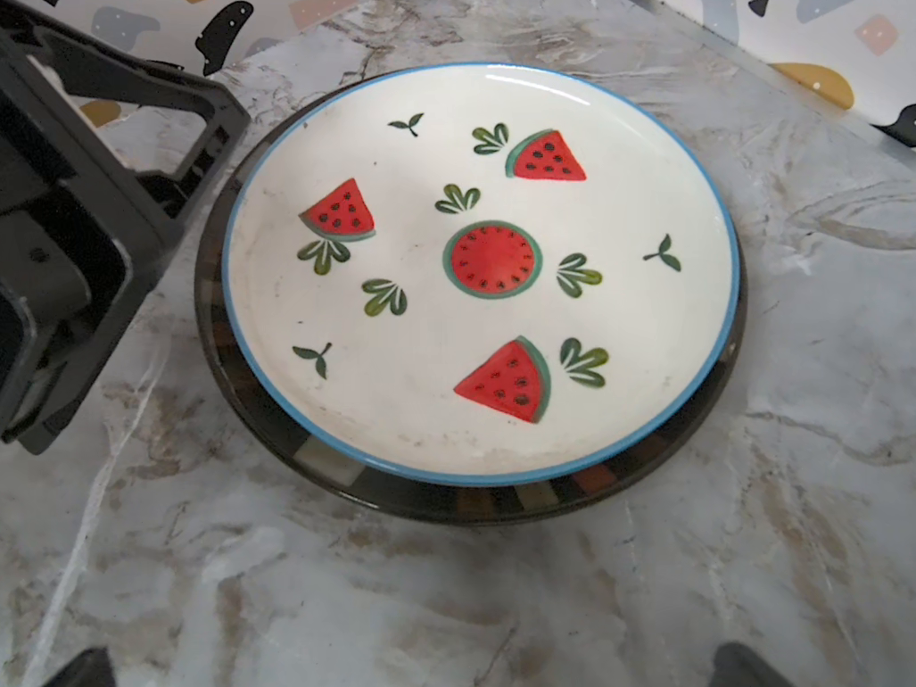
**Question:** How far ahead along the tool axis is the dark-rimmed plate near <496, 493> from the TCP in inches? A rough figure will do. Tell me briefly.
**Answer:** Looks like 4 inches.

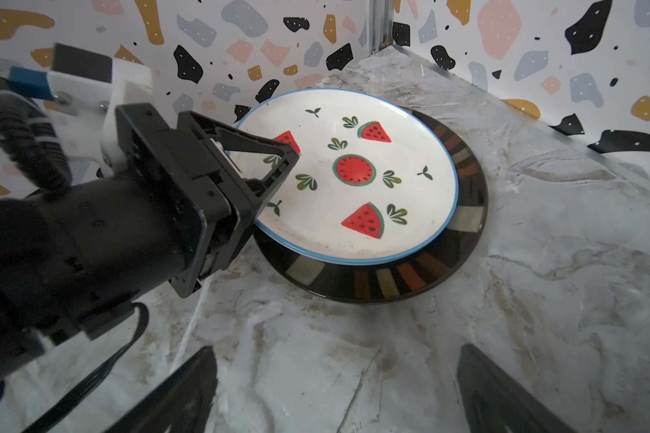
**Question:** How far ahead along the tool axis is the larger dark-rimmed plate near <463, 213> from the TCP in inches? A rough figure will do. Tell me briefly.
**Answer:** Looks like 5 inches.

